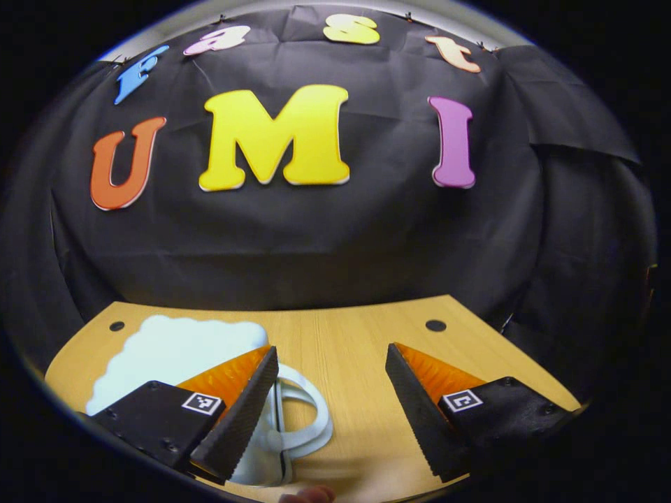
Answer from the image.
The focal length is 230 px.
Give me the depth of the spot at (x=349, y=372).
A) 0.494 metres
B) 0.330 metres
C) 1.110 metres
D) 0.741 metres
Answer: B
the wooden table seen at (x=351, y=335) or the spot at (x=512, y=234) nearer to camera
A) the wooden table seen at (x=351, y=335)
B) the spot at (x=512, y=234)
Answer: A
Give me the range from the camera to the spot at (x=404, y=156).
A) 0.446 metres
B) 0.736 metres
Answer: A
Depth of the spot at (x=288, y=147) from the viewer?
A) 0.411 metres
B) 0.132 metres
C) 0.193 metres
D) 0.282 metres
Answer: A
